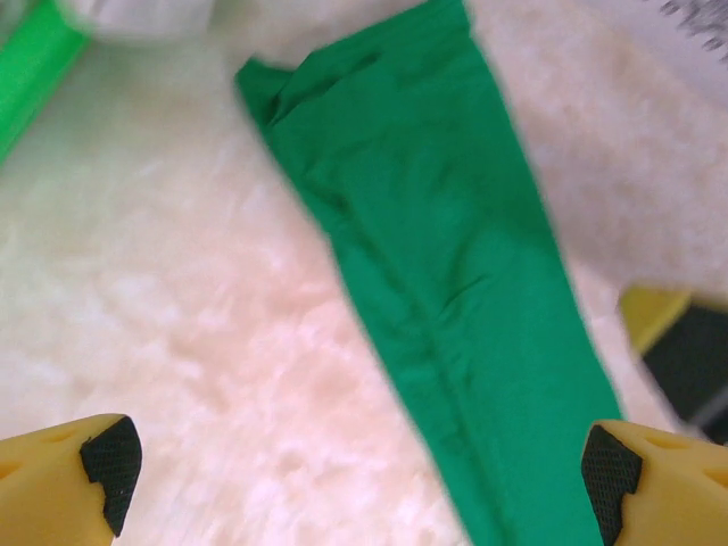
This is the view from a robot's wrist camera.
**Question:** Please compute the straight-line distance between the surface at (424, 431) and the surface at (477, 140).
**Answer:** 8.5 inches

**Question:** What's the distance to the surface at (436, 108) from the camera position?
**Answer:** 12.9 inches

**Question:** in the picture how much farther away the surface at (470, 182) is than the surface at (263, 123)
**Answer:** 2.2 inches

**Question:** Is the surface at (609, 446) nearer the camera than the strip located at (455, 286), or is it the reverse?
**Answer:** The surface at (609, 446)

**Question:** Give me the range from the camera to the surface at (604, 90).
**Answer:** 15.8 inches

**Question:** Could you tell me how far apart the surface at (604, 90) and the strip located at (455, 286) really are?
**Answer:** 9.9 inches

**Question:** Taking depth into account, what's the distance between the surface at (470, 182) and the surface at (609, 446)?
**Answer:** 10.6 inches

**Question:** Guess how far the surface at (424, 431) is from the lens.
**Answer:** 11.7 inches

